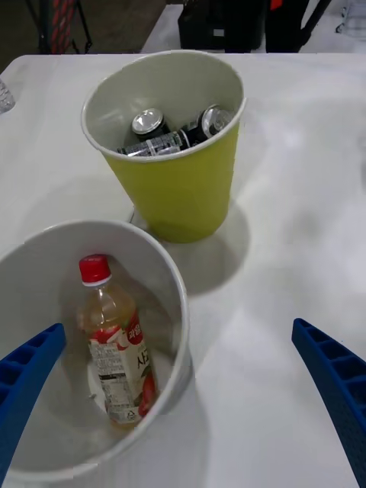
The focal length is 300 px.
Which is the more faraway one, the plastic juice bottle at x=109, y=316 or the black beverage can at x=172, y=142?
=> The black beverage can.
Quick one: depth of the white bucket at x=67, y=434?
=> 12.2 inches.
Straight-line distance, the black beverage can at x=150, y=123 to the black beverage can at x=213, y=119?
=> 4.0 inches.
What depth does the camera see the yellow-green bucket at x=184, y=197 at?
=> 15.7 inches.
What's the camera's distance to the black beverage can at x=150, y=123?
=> 17.5 inches.
